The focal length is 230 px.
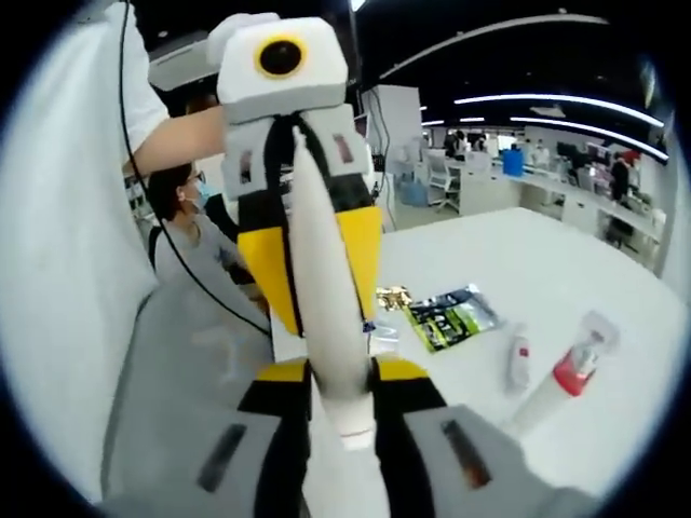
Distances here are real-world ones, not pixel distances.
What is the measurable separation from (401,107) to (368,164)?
501.4 centimetres

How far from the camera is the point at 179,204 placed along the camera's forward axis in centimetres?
57.7

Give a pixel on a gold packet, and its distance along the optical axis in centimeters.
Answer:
(391,295), 41.6 centimeters

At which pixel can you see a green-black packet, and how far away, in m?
(454, 315), 0.334 m

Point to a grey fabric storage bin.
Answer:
[184, 366]

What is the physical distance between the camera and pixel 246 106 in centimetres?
10.2

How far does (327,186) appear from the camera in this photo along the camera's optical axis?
10.5 cm

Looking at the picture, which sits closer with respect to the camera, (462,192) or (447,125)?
(462,192)

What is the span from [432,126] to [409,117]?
996mm

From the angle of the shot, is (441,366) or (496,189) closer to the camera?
(441,366)

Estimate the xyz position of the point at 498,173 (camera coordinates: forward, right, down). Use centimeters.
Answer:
(221.4, 194.2, -106.6)

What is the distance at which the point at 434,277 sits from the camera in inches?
17.70

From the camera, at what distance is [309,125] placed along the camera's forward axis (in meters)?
0.118

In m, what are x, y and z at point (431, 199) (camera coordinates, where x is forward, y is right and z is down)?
(3.398, 1.421, -0.956)

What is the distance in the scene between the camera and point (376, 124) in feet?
13.403

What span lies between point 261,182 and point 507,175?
2.995 metres

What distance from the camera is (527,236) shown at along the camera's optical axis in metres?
0.568

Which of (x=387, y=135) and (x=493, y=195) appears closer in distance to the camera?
(x=493, y=195)

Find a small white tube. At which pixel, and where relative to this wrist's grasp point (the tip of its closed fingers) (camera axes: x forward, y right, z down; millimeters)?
[518, 362], offset (70, 209, 76)

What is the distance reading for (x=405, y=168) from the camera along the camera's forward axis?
409.4 cm

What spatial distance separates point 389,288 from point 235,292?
28.4 centimetres
